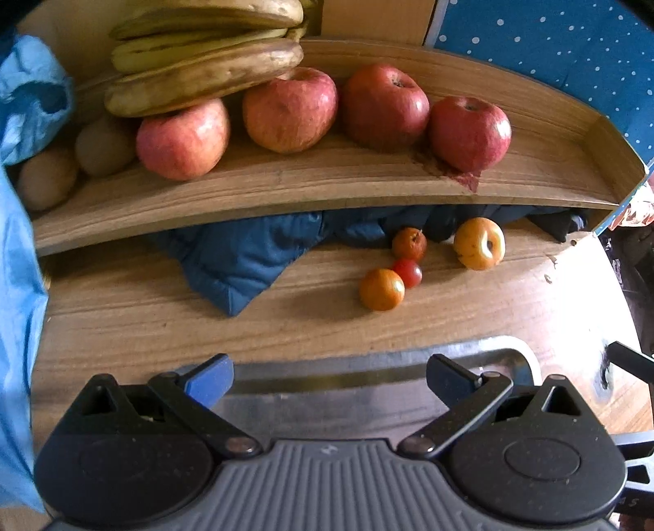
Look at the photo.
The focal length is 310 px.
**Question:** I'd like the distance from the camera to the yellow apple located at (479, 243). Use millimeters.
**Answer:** 226mm

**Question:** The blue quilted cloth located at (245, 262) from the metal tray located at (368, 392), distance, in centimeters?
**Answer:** 12.6cm

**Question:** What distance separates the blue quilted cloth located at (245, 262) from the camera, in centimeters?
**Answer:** 20.7cm

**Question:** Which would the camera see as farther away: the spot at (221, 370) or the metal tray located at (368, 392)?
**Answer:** the metal tray located at (368, 392)

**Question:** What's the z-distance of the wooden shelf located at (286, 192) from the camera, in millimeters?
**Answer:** 190mm

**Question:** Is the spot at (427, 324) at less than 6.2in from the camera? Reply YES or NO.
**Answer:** NO

